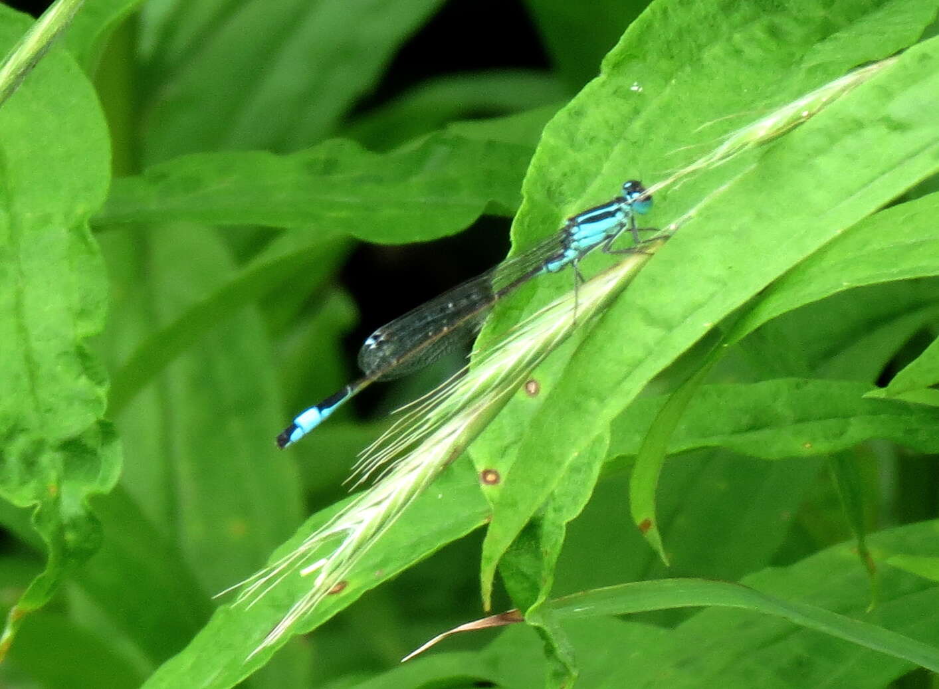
Prompt: Which is farther away in this picture, point (48, 157) or point (191, 411)?
[A] point (191, 411)
[B] point (48, 157)
Response: A

Prompt: I want to know how far the green leaf at (331, 190) is from the camera.
[A] 0.24 m
[B] 0.12 m
[C] 0.06 m
Response: B

Prompt: How far away does point (34, 296) sit from the point where this was shot?
[A] 0.05 m
[B] 0.03 m
[C] 0.10 m
Response: C

Prompt: For this image, determine the depth of point (644, 51).
[A] 0.03 m
[B] 0.05 m
[C] 0.09 m
Response: C

